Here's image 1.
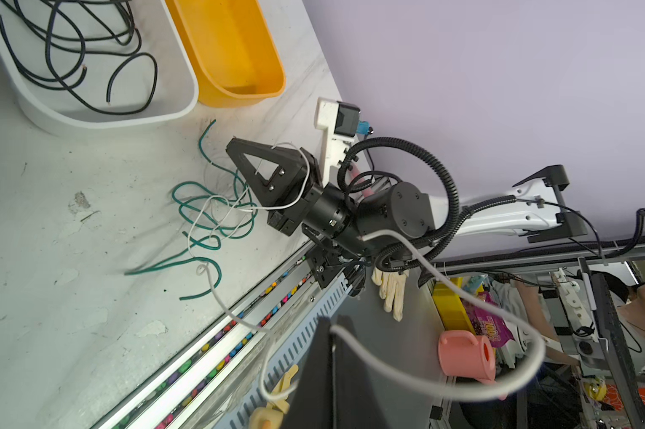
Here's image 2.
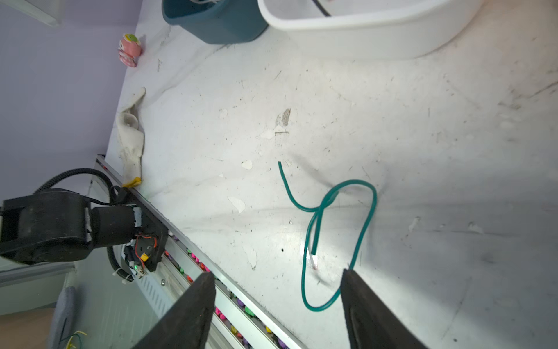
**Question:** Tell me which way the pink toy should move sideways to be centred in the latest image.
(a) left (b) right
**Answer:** (b) right

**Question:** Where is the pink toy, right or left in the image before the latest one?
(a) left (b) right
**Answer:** (b) right

